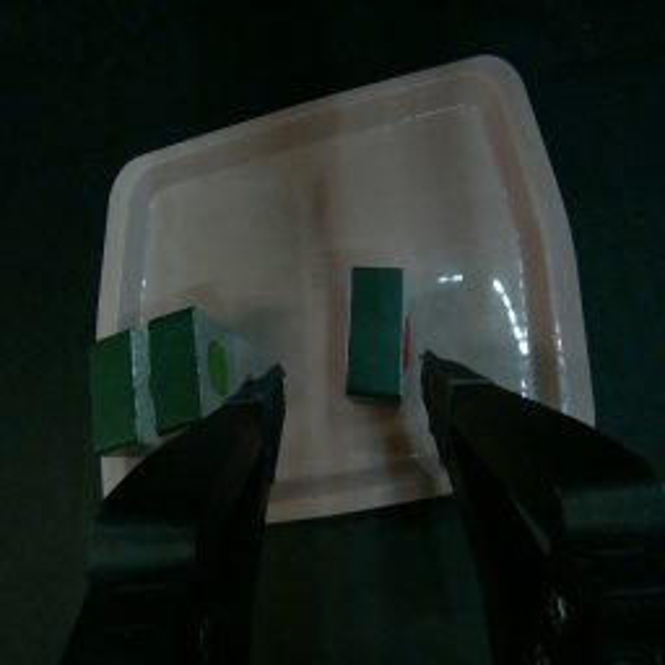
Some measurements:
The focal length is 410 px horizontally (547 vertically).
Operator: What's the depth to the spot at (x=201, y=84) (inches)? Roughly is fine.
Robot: 10 in.
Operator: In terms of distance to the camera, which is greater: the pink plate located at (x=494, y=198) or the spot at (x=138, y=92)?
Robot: The spot at (x=138, y=92).
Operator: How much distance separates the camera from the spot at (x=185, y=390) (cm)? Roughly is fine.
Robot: 19 cm.
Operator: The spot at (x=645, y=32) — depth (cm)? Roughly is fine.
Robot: 21 cm.
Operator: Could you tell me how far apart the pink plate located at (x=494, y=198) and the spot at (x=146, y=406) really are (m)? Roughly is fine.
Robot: 0.19 m.
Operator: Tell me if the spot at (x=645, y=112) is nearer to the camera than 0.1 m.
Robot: No.
